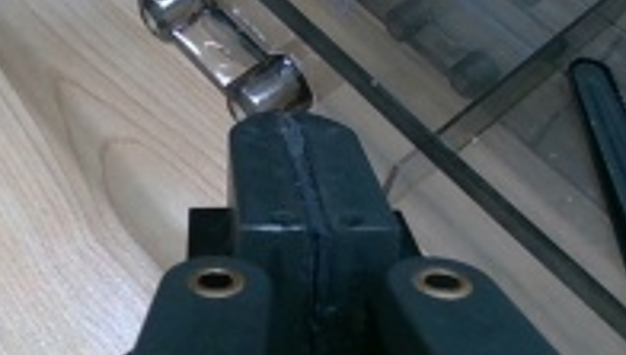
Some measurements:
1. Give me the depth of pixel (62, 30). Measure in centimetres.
21.3 centimetres
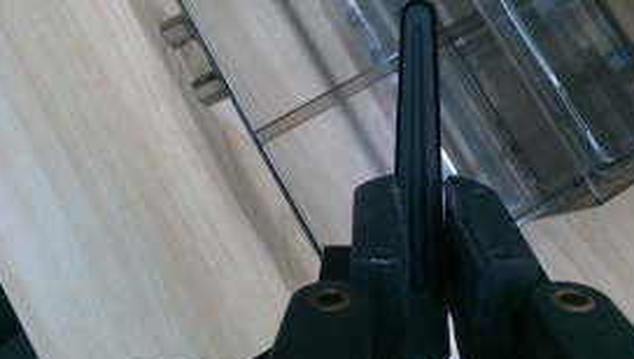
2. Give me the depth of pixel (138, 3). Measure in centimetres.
28.3 centimetres
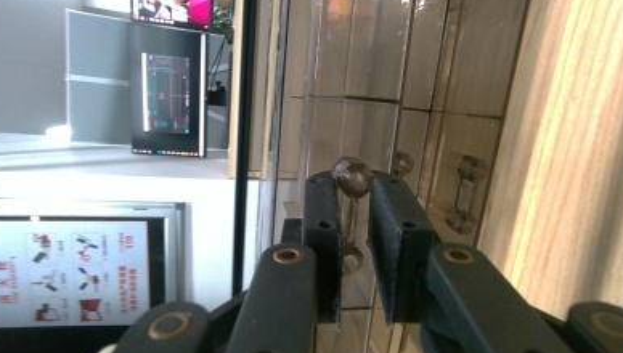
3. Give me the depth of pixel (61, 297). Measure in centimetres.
139.8 centimetres
